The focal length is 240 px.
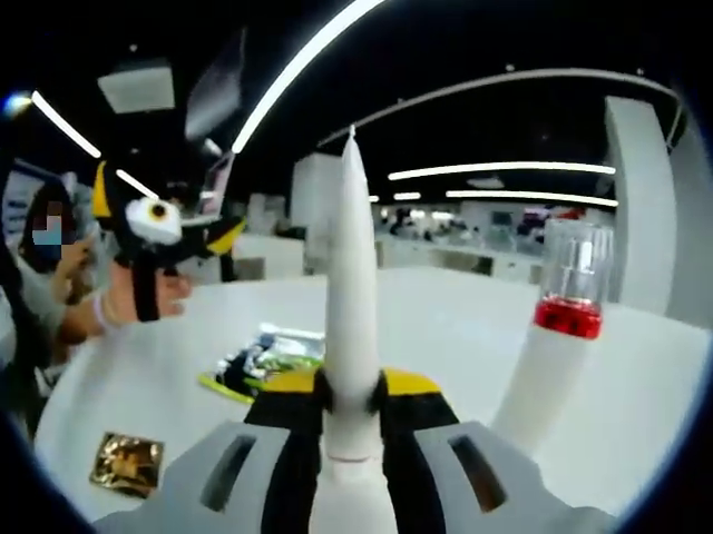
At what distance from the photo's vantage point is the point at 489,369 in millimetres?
237

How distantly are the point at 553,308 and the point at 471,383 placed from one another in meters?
0.182

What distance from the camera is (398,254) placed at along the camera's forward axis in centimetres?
306.3

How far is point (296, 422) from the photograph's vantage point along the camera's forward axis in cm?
6.7

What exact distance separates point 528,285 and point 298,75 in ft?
8.917

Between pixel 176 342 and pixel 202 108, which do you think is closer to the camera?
pixel 176 342

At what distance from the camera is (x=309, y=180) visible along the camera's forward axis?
15.045ft

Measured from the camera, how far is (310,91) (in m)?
2.789

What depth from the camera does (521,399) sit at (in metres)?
0.081

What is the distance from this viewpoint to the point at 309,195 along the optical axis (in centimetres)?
459.7

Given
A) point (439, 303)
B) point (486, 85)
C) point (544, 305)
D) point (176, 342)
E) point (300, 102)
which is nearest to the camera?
point (544, 305)

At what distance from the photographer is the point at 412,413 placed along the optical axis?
0.069 metres

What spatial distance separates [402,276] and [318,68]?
9.952 feet

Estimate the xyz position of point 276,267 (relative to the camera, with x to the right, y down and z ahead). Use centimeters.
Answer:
(-70.6, 1.3, 211.5)

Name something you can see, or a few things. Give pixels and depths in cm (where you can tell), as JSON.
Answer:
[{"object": "white tabletop", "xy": [468, 334], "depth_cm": 34.3}, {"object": "white bottle", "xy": [554, 356]}, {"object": "slim white tube", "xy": [354, 302], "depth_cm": 9.2}]

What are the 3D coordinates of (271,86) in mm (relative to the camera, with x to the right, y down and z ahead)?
(-955, -2102, 2045)

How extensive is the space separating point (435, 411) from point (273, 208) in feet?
17.335
